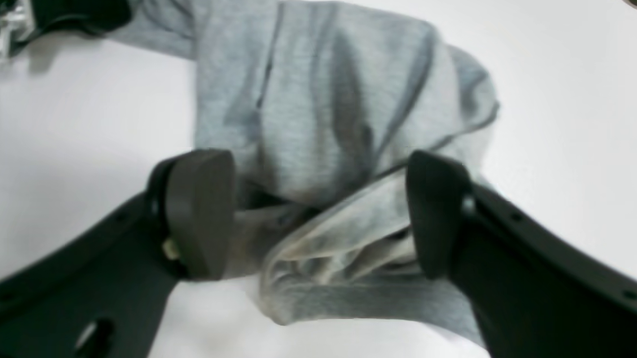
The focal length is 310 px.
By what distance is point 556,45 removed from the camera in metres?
0.329

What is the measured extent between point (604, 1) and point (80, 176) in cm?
56.4

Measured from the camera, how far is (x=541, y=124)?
0.956 ft

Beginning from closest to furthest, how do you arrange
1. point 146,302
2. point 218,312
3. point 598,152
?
1. point 146,302
2. point 218,312
3. point 598,152

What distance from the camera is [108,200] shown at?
21.6 cm

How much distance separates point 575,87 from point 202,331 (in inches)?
15.80

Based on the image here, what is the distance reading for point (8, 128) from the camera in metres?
0.225

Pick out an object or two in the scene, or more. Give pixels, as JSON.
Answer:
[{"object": "t-shirt", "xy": [323, 97]}]

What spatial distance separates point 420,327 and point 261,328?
108 millimetres

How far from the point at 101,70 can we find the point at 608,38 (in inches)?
19.98

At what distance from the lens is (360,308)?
7.69 inches

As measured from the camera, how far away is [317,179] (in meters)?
0.195

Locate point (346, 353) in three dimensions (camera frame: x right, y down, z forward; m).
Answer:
(0.018, 0.116, 0.201)

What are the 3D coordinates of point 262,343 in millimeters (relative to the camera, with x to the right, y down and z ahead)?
(-37, 107, 198)

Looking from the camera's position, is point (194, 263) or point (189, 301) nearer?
point (194, 263)

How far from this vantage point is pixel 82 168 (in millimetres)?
221

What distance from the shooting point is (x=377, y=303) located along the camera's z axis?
0.196 metres

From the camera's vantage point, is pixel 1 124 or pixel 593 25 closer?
pixel 1 124
